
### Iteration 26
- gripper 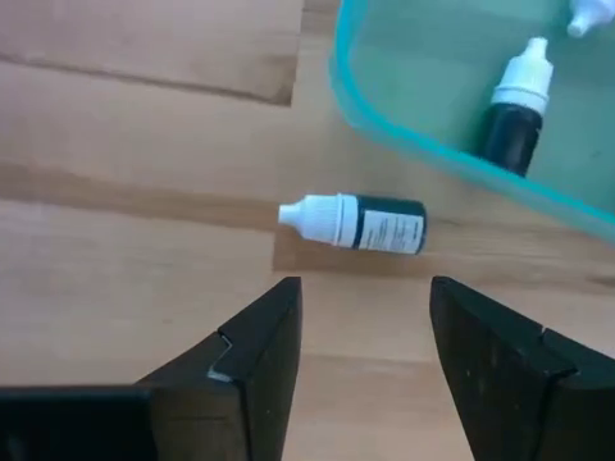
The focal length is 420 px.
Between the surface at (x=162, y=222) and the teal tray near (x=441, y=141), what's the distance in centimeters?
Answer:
approx. 10.3 centimeters

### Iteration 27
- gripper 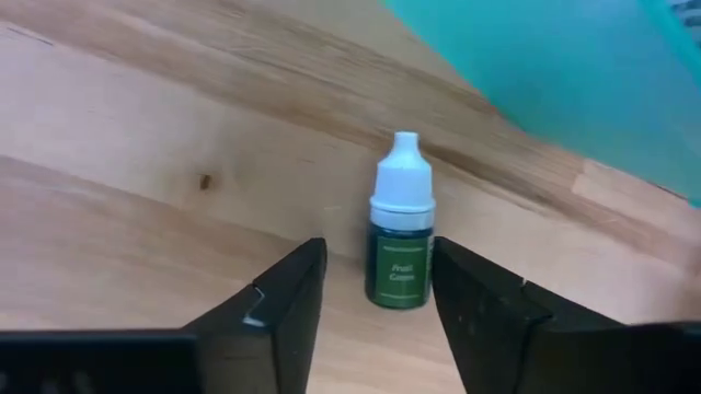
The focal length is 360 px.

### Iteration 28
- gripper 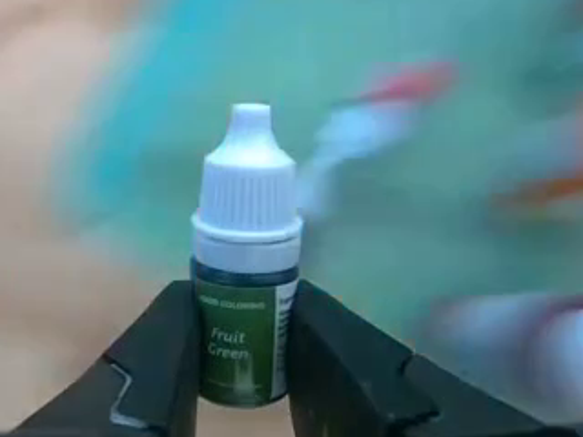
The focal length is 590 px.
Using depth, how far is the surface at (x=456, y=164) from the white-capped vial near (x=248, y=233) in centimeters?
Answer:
approx. 17.8 centimeters
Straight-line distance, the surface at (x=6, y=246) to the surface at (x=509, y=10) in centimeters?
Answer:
approx. 23.0 centimeters

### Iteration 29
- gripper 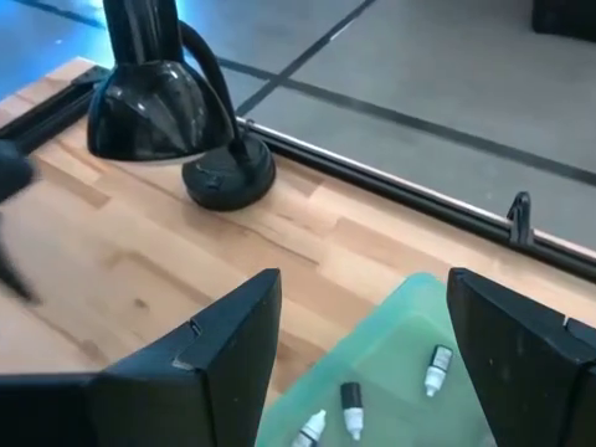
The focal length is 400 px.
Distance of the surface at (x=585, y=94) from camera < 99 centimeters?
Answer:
no

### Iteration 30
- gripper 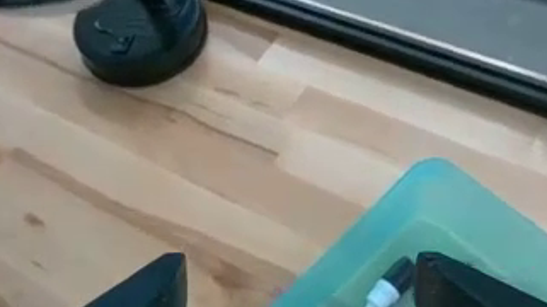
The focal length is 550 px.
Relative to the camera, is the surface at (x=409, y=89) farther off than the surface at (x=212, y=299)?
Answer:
yes
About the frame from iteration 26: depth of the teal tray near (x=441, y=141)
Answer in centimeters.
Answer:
approx. 14.9 centimeters
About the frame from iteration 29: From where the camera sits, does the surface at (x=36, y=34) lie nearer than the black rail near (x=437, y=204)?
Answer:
no
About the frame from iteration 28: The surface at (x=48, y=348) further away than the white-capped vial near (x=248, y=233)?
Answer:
yes
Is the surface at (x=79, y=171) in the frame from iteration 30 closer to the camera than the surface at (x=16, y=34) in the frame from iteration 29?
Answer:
yes
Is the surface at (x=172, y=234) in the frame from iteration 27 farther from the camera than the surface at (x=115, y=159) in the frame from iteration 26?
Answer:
no
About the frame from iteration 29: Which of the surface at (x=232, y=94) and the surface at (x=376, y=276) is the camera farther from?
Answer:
the surface at (x=232, y=94)
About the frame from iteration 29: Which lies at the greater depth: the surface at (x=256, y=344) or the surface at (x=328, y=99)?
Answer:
the surface at (x=328, y=99)
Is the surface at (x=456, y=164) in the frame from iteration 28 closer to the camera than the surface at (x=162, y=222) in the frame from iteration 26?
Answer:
no
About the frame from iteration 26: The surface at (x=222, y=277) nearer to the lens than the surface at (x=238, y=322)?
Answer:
no
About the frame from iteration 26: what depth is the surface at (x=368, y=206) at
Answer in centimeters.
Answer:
approx. 13.9 centimeters
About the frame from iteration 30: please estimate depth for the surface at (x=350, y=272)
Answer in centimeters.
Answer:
approx. 39.9 centimeters
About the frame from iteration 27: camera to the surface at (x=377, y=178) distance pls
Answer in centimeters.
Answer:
approx. 9.8 centimeters
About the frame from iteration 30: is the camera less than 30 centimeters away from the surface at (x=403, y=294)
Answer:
no
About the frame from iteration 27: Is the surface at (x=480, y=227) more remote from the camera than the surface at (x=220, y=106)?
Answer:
yes
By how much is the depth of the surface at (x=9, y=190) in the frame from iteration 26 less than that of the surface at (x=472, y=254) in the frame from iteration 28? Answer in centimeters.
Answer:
10.5 centimeters
